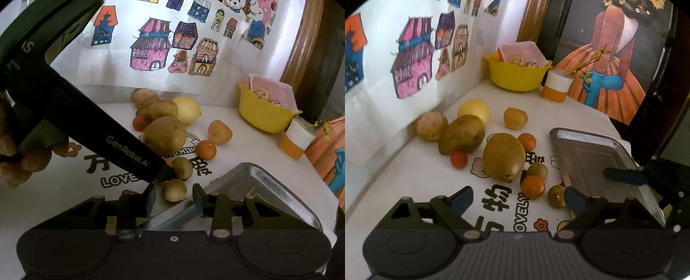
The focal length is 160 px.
What's farther from the viewpoint: the round tan fruit at (515, 118) or point (399, 122)?

The round tan fruit at (515, 118).

Distance from camera: which is greater, the small greenish-brown fruit at (537, 170) or the yellow bowl at (517, 75)?

The yellow bowl.

How far away does the small red fruit at (459, 159) sit from the point where this was shot? Round it.

20 cm.

Estimate, in the real 3D scene, the distance from the yellow bowl at (517, 75) to the round tan fruit at (515, 118). Round it.

19 cm.

the camera and the white counter at (420, 172) less than 29 cm apart?

Yes.

what is distance of the large brown pear-like fruit at (504, 156) to the camera
Round it.

19 cm.

Please tell me the depth of the pale yellow fruit at (474, 110) as seen from the camera. Round it.

25 cm.

The orange-and-white cup at (557, 87) is how far from the camera? Round it.

45 cm.

